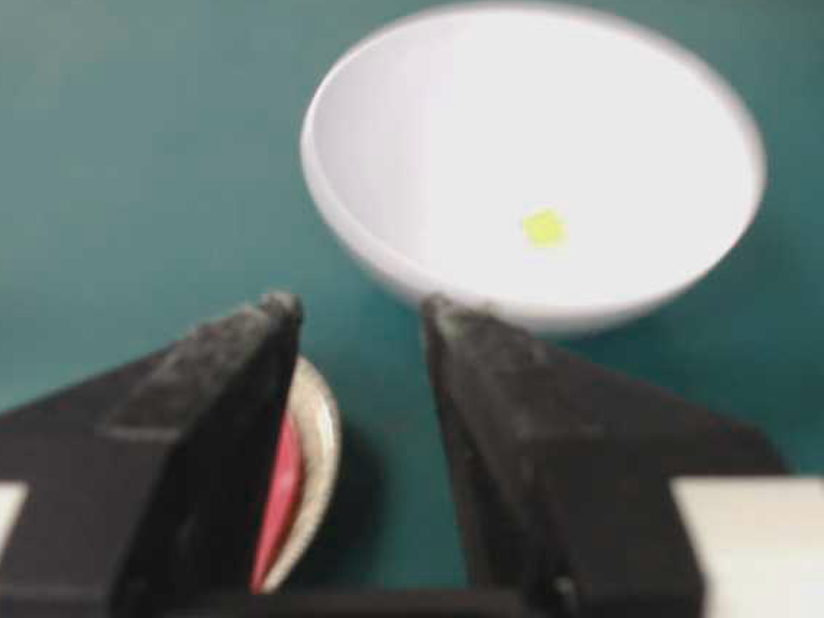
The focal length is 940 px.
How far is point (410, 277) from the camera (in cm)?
27.8
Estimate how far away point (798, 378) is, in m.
0.338
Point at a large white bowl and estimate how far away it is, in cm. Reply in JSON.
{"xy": [539, 162], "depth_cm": 38.1}
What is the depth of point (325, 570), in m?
0.291
